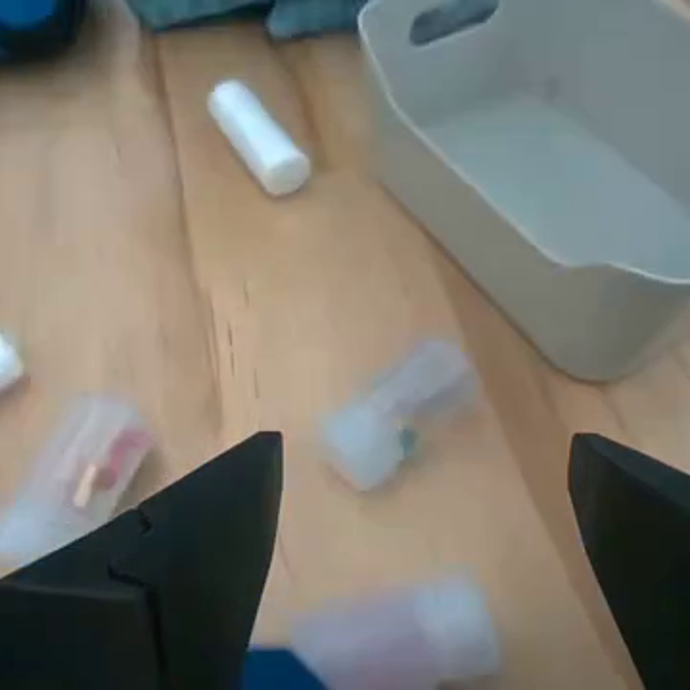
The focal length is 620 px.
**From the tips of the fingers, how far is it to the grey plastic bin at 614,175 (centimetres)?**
28.4 centimeters

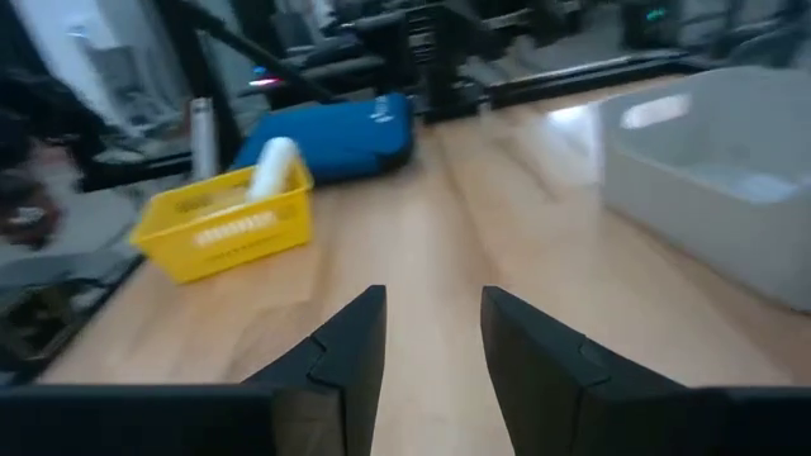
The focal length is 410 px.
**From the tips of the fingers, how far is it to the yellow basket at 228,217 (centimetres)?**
28.7 centimeters

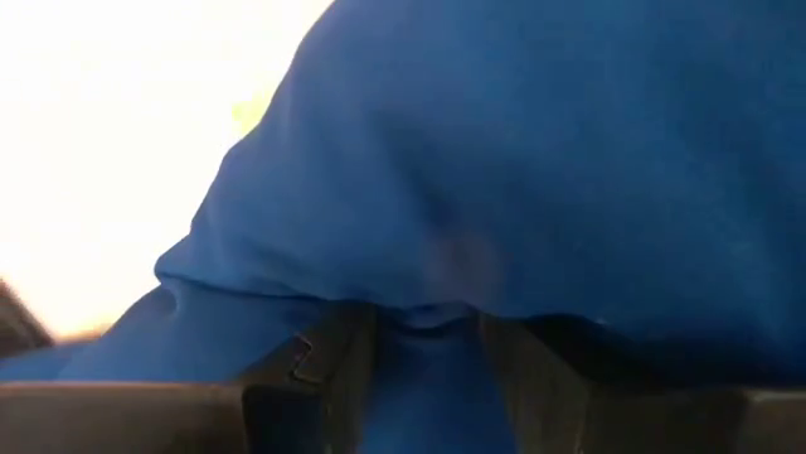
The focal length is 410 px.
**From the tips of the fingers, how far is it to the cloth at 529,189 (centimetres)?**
4.6 centimeters

